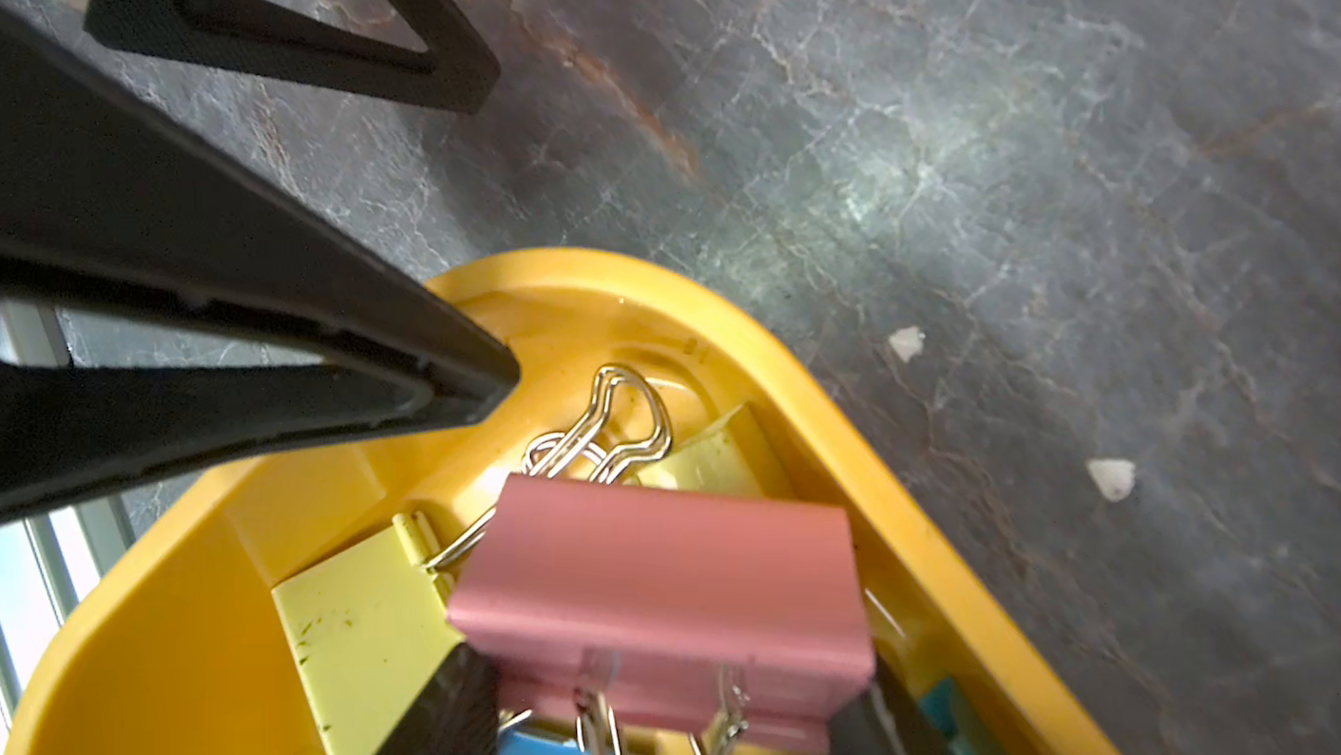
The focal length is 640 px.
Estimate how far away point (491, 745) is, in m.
0.092
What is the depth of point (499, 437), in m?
0.158
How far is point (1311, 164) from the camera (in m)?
0.132
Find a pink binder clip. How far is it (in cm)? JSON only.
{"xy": [657, 574], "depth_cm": 8.2}
